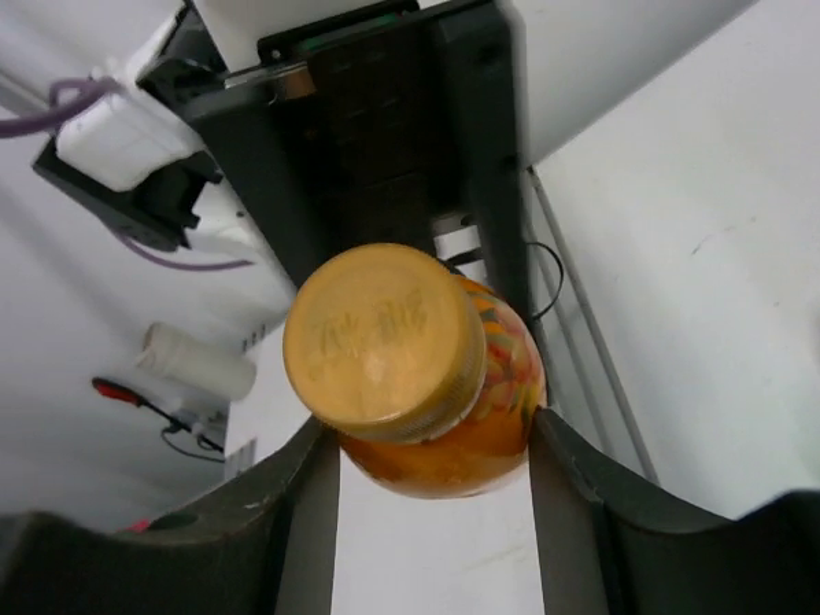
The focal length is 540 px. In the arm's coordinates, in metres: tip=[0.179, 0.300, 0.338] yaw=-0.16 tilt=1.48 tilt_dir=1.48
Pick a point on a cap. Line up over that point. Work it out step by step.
Cap: at (386, 342)
Where the gripper would land: (761, 589)
Offset right in the image ≈ 0.023 m, after correcting for the viewing angle (in raw pixels, the point is left of the landing spot)
Offset up in the image ≈ -0.007 m, after correcting for the viewing angle (in raw pixels, the point is above the landing spot)
Image right, in the arm's axes = (cos(yaw), sin(yaw)) = (cos(-0.16), sin(-0.16)) = (0.987, -0.159)
Image up, in the arm's axes = (-sin(yaw), cos(yaw)) = (0.159, 0.987)
Move = offset right × image right + offset up × image up = 0.023 × (0.987, -0.159) + (-0.007) × (0.159, 0.987) = (0.022, -0.011) m
Target = tip + move = (0.179, 0.300) + (0.022, -0.011) = (0.201, 0.289) m
Distance to move = √(0.022² + (-0.011)²) = 0.025 m
Already lined up (within 0.02 m)? 0.025 ≥ 0.02, so no
